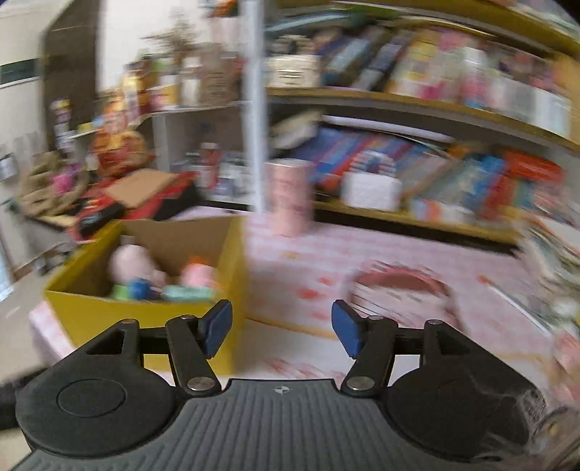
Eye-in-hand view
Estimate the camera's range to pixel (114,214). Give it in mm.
Maybe 637 millimeters.
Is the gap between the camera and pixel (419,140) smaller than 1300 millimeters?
Yes.
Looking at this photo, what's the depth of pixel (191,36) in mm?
About 687 millimeters from the camera.
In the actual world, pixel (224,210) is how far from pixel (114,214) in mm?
It comes to 319 millimeters.
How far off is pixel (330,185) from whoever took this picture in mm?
Depth: 711 millimeters.
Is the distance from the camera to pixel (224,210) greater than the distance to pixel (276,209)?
Yes.
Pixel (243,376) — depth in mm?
Approximately 287 millimeters.
